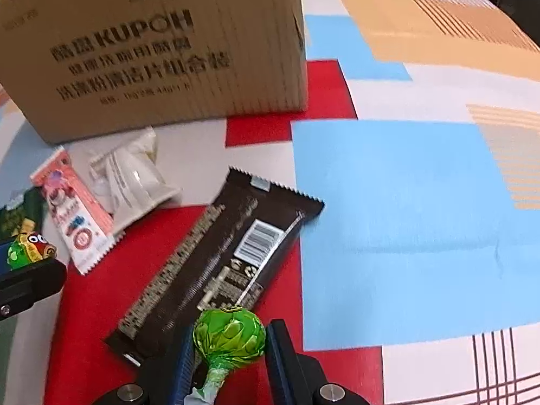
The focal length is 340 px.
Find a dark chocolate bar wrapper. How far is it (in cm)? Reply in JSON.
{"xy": [231, 254], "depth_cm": 17.0}
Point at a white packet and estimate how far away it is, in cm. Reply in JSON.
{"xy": [126, 173], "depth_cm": 19.9}
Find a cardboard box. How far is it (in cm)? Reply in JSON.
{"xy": [171, 19], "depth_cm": 16.4}
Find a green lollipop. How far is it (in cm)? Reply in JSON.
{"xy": [229, 336], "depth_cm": 10.4}
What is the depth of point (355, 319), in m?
0.15
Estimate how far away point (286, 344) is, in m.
0.10
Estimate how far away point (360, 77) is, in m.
0.24
